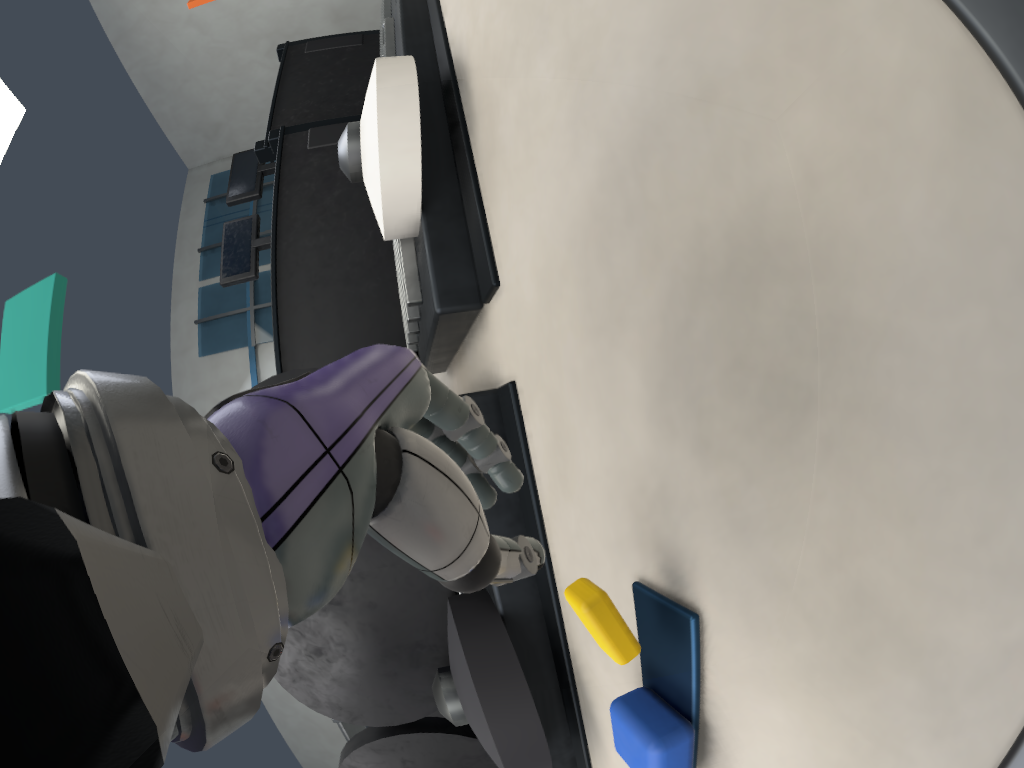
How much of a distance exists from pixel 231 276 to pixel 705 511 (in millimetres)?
3603

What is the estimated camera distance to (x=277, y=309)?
3.432ft

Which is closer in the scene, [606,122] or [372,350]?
[372,350]

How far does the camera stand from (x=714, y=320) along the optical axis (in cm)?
17.0

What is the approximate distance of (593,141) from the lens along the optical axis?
0.230m

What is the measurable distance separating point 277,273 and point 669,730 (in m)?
1.370

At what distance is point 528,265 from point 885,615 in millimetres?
400

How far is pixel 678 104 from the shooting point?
0.150 metres

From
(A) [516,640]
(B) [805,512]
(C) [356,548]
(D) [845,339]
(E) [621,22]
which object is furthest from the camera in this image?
(A) [516,640]

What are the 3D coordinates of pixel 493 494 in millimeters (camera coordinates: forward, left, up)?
(191, 9, -56)

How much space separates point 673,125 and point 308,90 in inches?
75.38

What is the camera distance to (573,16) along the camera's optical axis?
19.8 centimetres

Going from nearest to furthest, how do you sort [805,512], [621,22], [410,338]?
[805,512], [621,22], [410,338]

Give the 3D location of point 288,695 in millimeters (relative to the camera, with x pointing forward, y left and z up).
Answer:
(3330, 2914, -4061)

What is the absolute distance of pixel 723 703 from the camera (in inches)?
6.75

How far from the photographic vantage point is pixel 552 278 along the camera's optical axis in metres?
0.344

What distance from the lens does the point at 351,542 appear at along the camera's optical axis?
0.219ft

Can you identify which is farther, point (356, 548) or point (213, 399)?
point (213, 399)

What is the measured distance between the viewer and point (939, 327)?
6.6 centimetres

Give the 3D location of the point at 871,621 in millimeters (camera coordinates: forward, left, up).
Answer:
(87, -145, -96)

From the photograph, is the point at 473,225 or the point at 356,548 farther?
the point at 473,225

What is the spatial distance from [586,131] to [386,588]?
0.715 meters

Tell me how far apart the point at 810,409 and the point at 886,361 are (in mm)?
40
